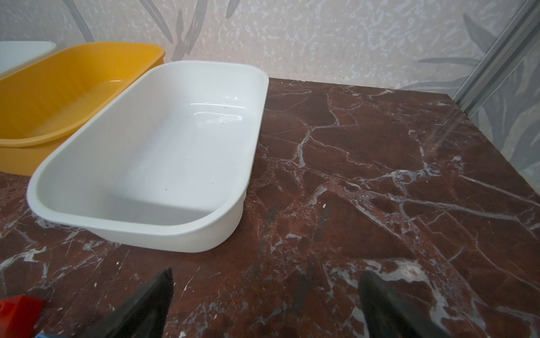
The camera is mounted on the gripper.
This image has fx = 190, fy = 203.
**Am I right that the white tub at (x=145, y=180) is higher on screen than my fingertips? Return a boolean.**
true

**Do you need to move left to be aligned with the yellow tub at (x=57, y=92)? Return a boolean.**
true

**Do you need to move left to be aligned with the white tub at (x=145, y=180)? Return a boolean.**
true

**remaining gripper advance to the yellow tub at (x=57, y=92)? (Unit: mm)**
251 millimeters

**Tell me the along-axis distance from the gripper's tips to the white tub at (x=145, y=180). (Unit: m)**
0.130 meters

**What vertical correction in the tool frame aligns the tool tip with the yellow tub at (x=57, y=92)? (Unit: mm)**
up: 57 millimeters

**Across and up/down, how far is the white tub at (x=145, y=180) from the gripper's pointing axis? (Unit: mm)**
left: 132 millimeters and down: 20 millimeters

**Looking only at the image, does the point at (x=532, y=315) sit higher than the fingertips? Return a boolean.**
false

